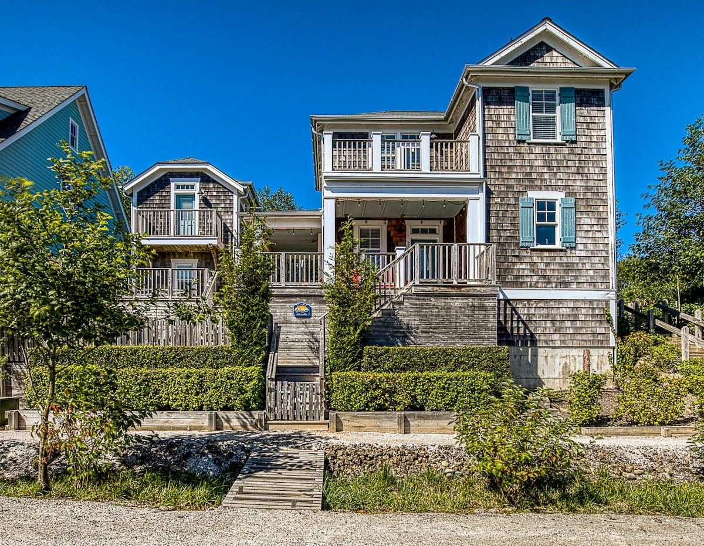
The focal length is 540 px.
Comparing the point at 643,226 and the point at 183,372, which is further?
the point at 643,226

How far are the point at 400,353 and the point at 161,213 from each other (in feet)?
38.5

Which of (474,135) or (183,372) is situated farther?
(474,135)

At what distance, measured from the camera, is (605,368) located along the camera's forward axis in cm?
1454

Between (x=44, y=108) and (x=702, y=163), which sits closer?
(x=44, y=108)

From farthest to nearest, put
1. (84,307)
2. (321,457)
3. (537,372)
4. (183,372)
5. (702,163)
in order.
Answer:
(702,163) > (537,372) > (183,372) > (321,457) > (84,307)

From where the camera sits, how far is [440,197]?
1487 centimetres

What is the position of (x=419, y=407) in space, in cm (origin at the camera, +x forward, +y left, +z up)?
(1065, -132, -266)

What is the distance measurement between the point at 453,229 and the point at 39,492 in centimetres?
1365

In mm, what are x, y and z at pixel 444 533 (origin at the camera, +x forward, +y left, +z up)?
(6234, -1067, -3013)

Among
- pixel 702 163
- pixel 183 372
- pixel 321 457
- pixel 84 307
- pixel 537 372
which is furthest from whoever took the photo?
pixel 702 163

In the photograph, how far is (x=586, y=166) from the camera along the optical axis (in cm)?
1519

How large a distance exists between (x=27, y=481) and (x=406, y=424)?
615 centimetres

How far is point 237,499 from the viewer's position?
709 centimetres

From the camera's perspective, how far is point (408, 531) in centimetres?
630

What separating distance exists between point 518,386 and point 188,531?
527 cm

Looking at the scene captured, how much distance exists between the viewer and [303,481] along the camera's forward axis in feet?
25.0

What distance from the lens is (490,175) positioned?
15078mm

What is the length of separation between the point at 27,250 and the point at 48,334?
1155 mm

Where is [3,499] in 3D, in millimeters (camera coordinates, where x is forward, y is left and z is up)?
(6660, 4301, -2800)

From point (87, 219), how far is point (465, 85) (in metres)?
11.4

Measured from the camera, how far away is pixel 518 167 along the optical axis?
15.1 m

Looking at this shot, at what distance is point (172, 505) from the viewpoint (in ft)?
23.2
